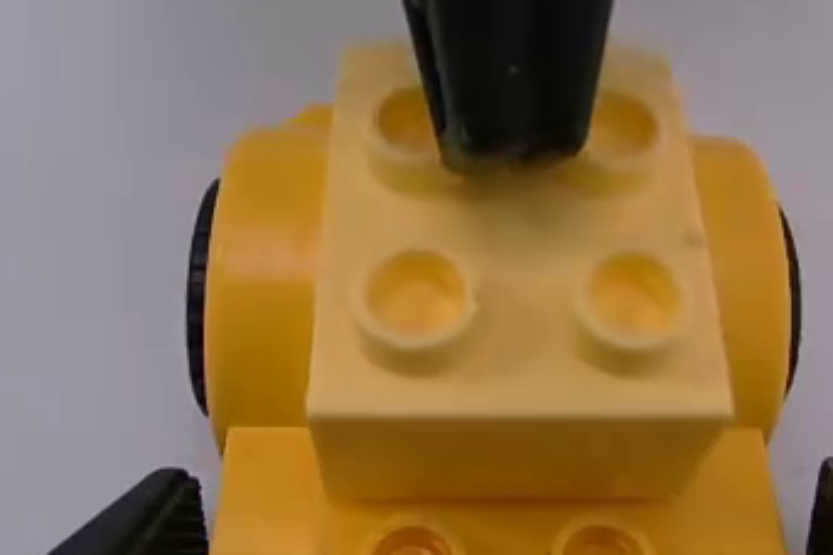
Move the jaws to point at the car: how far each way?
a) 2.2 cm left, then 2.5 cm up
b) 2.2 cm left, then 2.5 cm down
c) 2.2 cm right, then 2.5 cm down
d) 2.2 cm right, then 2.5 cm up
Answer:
a) 2.2 cm left, then 2.5 cm up
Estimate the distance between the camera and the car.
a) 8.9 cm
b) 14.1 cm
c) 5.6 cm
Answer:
a) 8.9 cm
